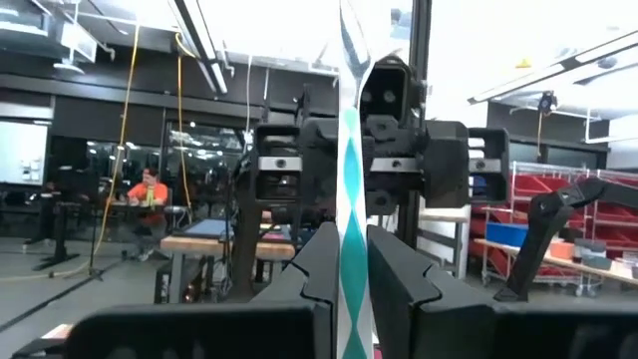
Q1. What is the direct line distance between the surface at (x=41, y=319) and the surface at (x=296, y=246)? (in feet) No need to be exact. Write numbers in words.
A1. Seven feet.

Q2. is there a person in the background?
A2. Yes, someone in an orange top is in the background on the left.

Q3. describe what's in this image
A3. A gripper holds a utensil with a teal-and-white patterned handle upright in a workshop-like room, with black robotic equipment behind it, a person in orange on the left and shelves of red bins on the right.

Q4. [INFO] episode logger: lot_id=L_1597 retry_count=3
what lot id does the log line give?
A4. The lot id is L_1597.

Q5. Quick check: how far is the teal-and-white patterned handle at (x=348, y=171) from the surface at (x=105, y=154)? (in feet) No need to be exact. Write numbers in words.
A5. Seventeen feet.

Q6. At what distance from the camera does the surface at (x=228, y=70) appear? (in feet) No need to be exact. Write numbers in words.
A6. Sixteen feet.

